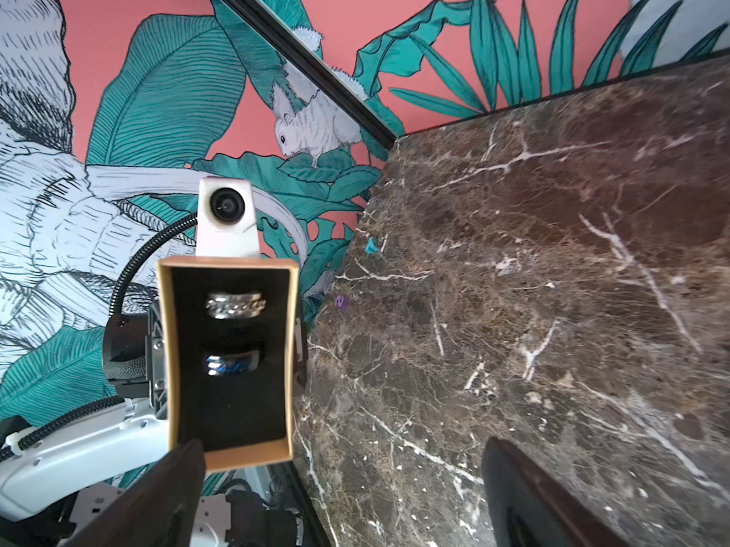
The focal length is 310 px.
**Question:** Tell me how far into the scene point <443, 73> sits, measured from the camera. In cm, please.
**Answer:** approx. 52.9 cm

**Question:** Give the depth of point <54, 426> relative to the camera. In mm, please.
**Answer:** approx. 266 mm

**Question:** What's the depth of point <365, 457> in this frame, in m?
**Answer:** approx. 0.468 m

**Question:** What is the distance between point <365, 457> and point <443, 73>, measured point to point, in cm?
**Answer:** approx. 58.9 cm

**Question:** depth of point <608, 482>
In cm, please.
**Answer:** approx. 27.6 cm

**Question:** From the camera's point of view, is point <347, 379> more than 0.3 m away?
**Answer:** yes

